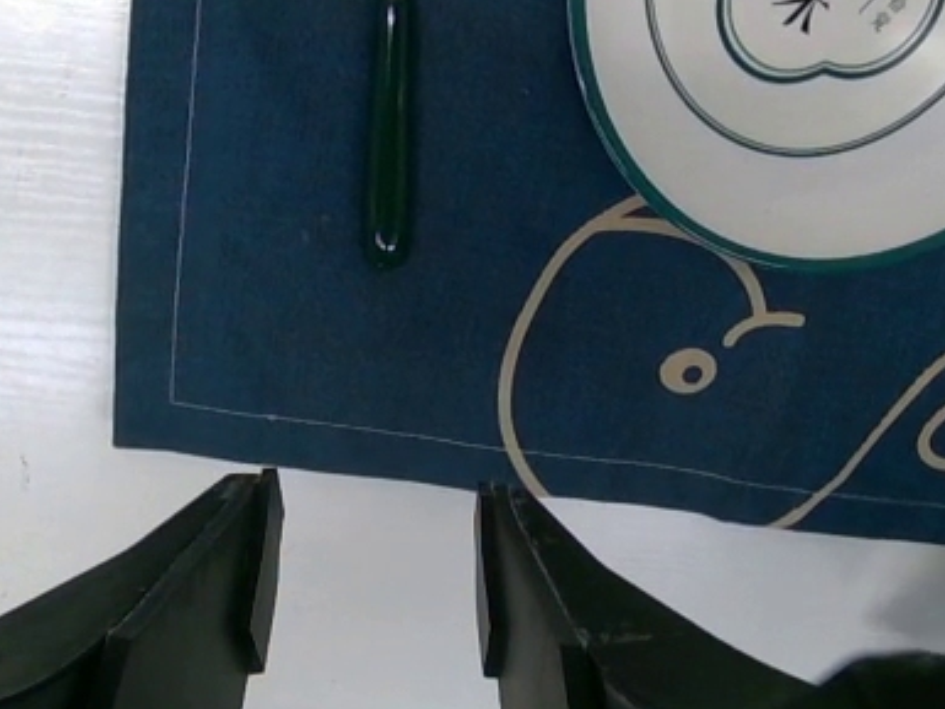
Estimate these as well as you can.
Question: What forward advance puts the fingertips level with the knife @ (391, 190)?
Answer: 15.8cm

Question: Forward distance along the gripper's axis, fingertips to the placemat @ (560, 347)?
Answer: 14.2cm

Question: Would moving the gripper 10cm in its pointing direction leave it still before the plate @ (855, 11)? Reply YES or NO.
Answer: YES

Question: For alignment with the plate @ (855, 11), what lateral step should the arm take?
Answer: Right 13.9cm

Question: Left or right: where is the placemat @ (560, 347) relative to the jaws?
Answer: Right

